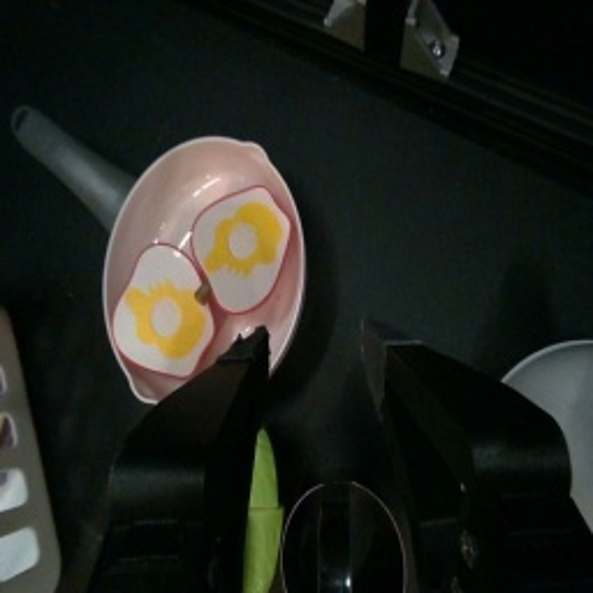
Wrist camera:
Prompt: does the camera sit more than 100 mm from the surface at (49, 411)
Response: Yes.

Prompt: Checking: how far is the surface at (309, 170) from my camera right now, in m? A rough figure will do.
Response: 0.21 m.

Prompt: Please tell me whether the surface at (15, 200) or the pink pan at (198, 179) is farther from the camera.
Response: The surface at (15, 200).

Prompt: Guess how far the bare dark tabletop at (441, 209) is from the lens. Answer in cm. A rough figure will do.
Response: 19 cm.

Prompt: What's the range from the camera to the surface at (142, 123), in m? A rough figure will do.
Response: 0.24 m.

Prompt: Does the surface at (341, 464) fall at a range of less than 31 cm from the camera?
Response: Yes.

